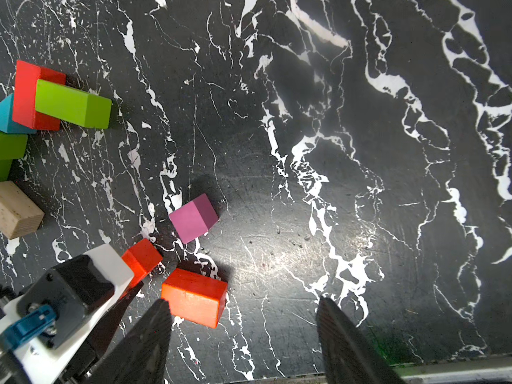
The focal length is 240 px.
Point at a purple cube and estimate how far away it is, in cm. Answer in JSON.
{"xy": [195, 218], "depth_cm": 21.0}
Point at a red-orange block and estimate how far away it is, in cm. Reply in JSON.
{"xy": [195, 294], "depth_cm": 22.2}
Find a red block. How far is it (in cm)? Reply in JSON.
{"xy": [29, 73], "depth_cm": 23.1}
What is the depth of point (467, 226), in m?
0.191
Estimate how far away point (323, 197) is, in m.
0.213
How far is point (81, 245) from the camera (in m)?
0.282
